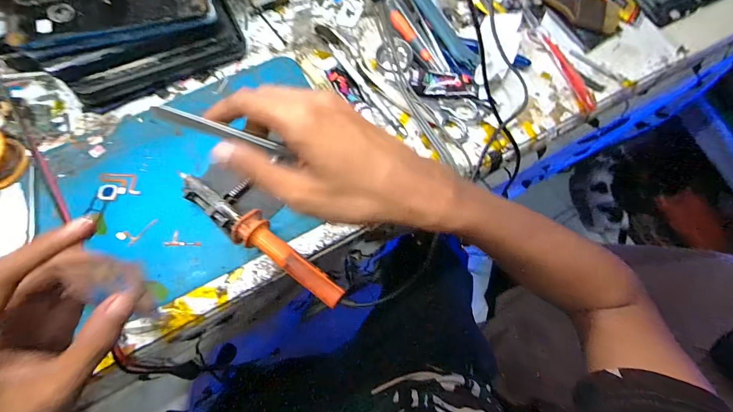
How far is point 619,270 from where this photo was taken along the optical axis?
0.904 feet

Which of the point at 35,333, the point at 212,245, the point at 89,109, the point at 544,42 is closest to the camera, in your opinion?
the point at 35,333

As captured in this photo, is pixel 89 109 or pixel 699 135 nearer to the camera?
pixel 89 109

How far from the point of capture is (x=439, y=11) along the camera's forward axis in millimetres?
402

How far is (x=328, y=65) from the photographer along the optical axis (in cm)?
37.7

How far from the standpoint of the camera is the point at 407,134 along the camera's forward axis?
0.358 meters

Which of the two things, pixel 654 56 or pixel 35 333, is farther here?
pixel 654 56

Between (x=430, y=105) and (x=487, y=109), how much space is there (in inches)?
2.52

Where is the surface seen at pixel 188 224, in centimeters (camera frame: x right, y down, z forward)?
(-17.0, 1.8, 32.1)

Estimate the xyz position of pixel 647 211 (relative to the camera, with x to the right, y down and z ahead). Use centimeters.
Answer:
(96.0, 1.9, 114.9)

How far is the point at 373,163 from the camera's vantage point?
187mm

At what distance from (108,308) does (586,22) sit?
54.3 centimetres

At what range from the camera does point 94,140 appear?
1.140ft

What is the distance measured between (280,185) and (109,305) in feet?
0.370

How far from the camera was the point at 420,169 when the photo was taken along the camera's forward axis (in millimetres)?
203

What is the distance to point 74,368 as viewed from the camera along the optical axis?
17.4 cm

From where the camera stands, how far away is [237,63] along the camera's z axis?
380 millimetres

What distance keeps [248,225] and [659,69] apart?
1.658 ft

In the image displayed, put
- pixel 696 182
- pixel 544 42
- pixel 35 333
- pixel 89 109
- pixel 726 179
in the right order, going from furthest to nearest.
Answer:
1. pixel 696 182
2. pixel 726 179
3. pixel 544 42
4. pixel 89 109
5. pixel 35 333

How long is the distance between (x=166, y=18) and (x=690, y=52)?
59.0cm

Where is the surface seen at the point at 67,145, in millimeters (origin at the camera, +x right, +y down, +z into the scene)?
(-305, -62, 344)

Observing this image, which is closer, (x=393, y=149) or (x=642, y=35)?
(x=393, y=149)

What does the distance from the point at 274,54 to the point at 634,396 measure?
0.445m
